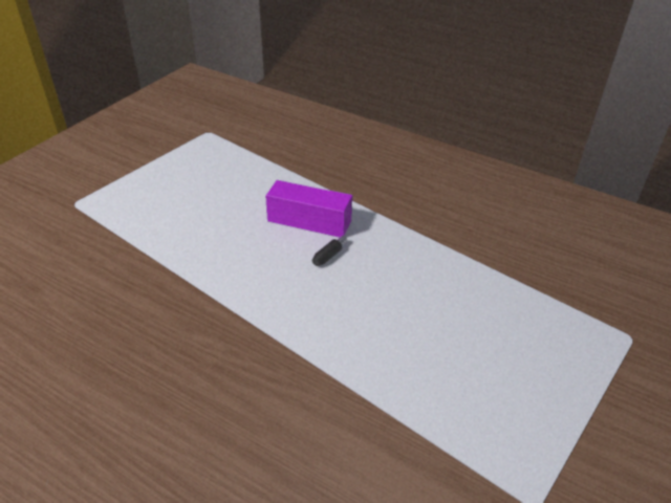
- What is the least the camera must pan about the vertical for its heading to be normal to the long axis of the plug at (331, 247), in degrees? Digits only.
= 51
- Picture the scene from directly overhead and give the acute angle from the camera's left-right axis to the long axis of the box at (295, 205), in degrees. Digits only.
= 18
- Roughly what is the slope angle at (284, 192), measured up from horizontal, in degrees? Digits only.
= 0
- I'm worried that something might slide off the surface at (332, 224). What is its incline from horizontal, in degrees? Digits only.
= 90
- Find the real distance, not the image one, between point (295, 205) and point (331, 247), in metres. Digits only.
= 0.063
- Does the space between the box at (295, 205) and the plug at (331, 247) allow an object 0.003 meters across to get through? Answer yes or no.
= Yes.
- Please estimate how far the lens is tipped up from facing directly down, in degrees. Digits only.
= 48
